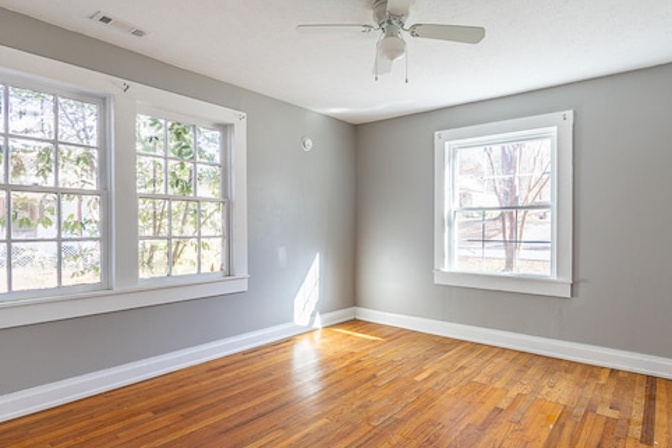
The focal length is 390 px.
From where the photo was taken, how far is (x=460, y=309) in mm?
4125

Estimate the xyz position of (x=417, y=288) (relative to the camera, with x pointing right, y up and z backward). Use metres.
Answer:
(0.98, -0.76, -4.50)

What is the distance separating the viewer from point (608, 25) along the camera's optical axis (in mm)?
2439

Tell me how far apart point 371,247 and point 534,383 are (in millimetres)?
2508

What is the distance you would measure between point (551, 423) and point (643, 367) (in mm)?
1396

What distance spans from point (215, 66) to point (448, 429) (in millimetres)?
3262

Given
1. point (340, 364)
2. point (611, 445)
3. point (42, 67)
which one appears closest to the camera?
point (611, 445)

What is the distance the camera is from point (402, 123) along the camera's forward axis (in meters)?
4.66

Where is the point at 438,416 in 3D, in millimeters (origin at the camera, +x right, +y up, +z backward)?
(667, -1240, -2432)

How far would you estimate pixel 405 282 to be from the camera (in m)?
4.62

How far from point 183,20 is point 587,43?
2811 mm

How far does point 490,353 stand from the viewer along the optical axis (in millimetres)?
3607

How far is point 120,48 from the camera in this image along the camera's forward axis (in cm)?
307

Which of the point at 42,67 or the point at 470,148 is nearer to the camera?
the point at 42,67

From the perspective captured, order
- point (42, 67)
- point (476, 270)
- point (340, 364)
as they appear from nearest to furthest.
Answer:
point (42, 67)
point (340, 364)
point (476, 270)

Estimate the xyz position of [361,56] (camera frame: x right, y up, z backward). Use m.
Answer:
(0.21, 1.30, -3.02)

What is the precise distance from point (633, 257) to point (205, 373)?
3.70 m

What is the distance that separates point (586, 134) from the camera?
3336 millimetres

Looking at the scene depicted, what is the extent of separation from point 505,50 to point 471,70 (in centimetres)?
39

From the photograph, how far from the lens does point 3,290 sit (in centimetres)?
261

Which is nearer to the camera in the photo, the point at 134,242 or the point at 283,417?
the point at 283,417

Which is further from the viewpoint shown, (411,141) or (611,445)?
(411,141)

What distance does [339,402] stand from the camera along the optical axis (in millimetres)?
2656
